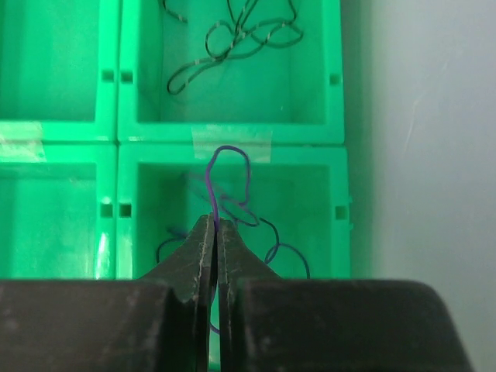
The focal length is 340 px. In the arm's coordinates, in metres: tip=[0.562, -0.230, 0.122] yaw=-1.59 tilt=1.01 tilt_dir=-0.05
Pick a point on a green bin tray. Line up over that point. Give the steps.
Green bin tray: at (117, 139)
Where the gripper would land: (213, 225)
Offset right in the picture: about -0.051 m
Offset up in the picture: about 0.044 m
Picture right, in the arm's axes = (cos(yaw), sin(yaw)) = (cos(-1.59), sin(-1.59)) = (-0.019, -1.000)
Picture up, in the arm's axes = (-sin(yaw), cos(yaw)) = (1.000, -0.019)
Move = offset right * picture right + offset up * picture up = -0.051 * (-0.019, -1.000) + 0.044 * (1.000, -0.019) = (0.045, 0.050) m
Target = tip + move = (0.562, -0.230) + (0.045, 0.050) = (0.607, -0.180) m
Distance to move = sqrt(0.045^2 + 0.050^2) = 0.067 m
Lined up to begin with (within 0.02 m)? 0.067 >= 0.02, so no
